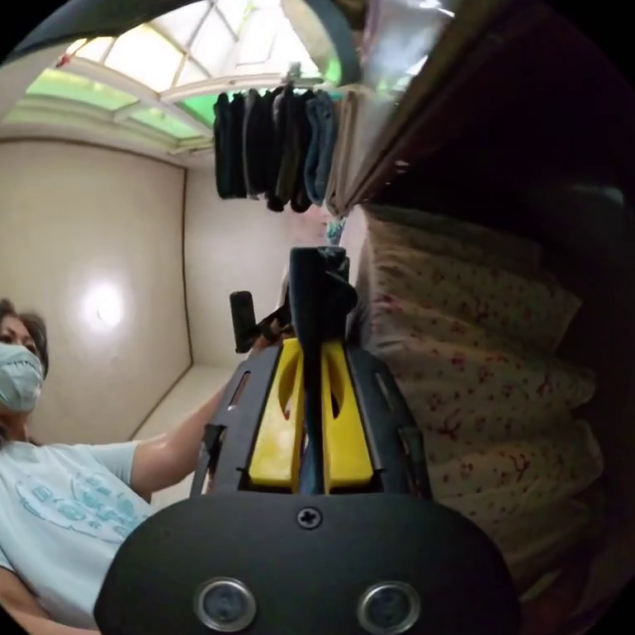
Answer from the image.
The distance between the lens and the surface at <239, 543> is 3 cm.
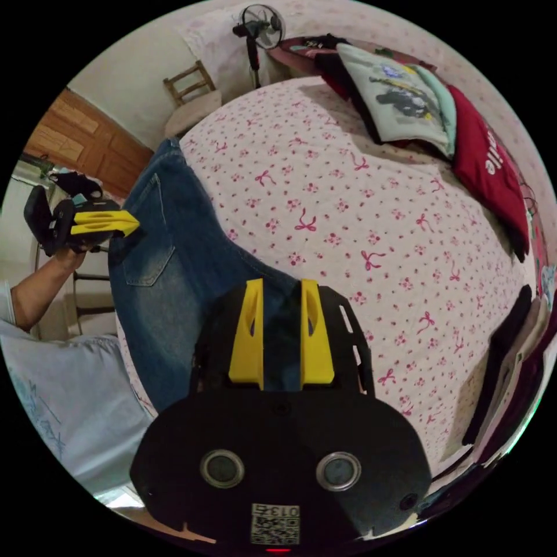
The distance between the lens and the surface at <161, 261> is 21 cm.
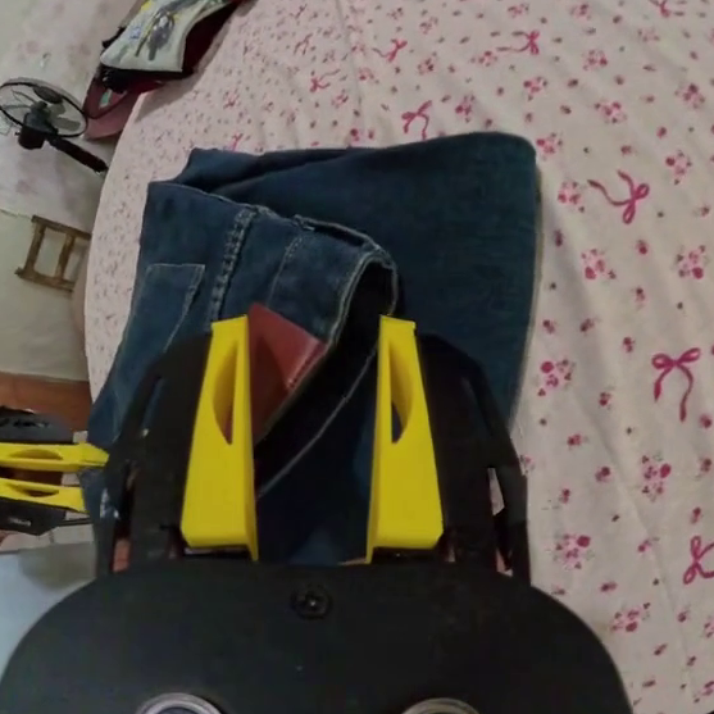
The distance between the lens and the surface at <21, 236> is 117 cm.
